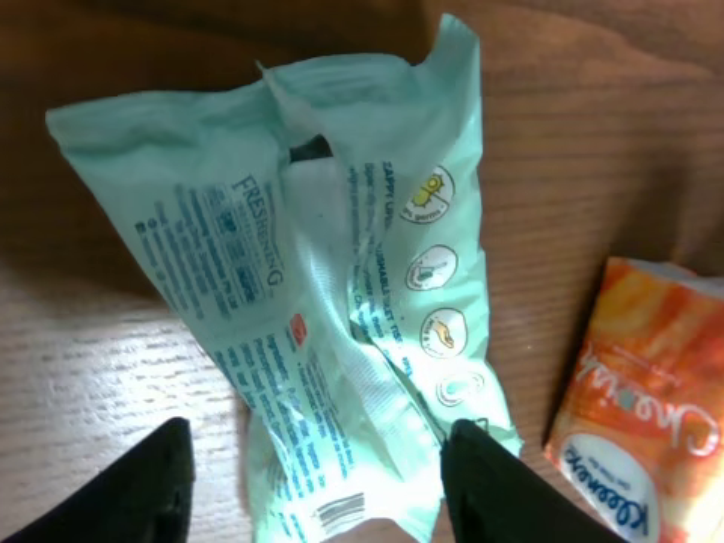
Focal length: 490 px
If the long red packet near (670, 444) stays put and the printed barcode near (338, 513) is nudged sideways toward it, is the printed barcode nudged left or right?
Right

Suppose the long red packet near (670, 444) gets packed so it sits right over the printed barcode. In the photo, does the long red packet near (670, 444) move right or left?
Left

